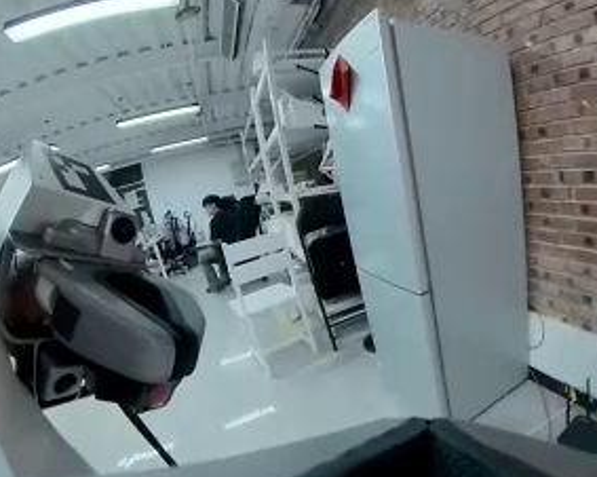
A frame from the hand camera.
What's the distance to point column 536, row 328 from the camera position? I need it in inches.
43 inches
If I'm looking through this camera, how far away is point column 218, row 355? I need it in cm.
250 centimetres
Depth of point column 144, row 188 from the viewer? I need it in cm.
524 centimetres
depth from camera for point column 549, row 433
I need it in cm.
84 centimetres
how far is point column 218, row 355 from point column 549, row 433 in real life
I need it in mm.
2275 millimetres
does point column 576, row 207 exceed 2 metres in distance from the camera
no
